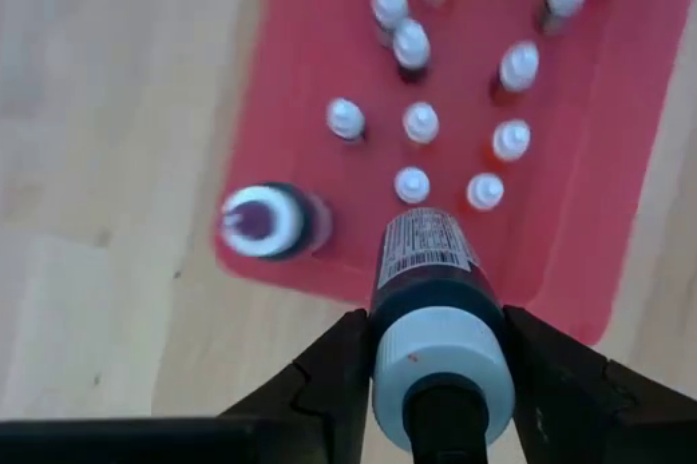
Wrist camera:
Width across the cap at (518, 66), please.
About 1.9 centimetres.
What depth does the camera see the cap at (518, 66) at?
About 22.1 centimetres.
